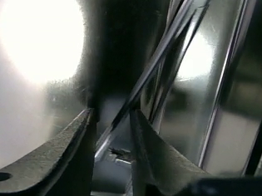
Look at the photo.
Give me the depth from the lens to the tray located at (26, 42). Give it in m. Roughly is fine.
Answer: 0.14 meters
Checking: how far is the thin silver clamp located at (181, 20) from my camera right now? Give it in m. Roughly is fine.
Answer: 0.13 meters
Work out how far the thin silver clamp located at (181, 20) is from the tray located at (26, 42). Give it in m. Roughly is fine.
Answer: 0.06 meters
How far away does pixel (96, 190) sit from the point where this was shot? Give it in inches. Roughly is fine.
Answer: 7 inches
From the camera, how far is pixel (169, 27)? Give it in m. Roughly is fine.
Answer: 0.13 meters
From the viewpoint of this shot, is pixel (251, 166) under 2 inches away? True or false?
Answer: False
